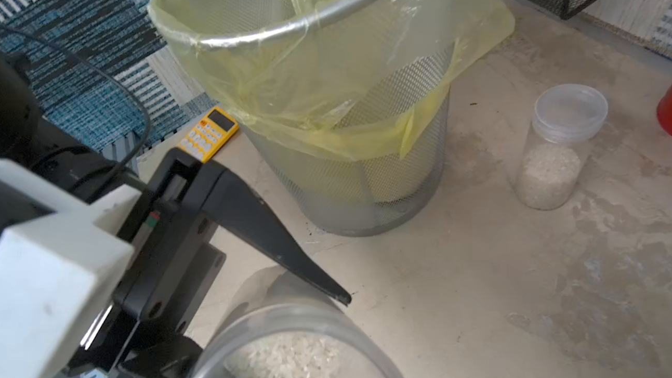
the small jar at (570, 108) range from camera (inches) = 12.2
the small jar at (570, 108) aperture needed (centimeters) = 5.7
